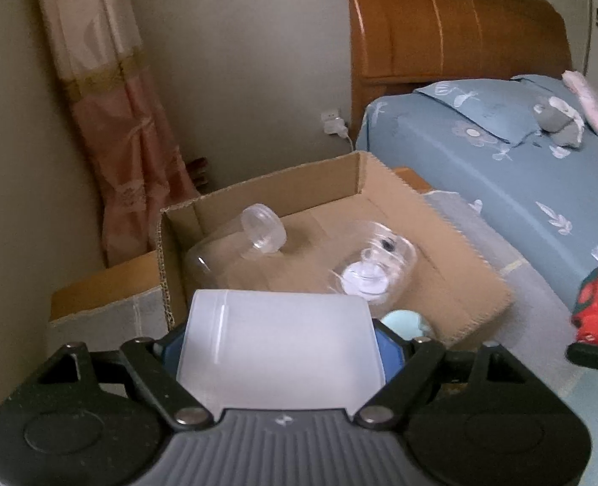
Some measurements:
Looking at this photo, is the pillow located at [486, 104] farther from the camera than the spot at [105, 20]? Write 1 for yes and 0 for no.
1

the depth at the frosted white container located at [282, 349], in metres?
0.113 m.

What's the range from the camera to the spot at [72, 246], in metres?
0.520 m.

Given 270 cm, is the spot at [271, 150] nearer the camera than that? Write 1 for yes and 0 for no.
1

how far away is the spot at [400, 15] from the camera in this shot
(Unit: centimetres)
84.6 cm.

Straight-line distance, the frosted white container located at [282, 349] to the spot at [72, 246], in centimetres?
60.9 cm.

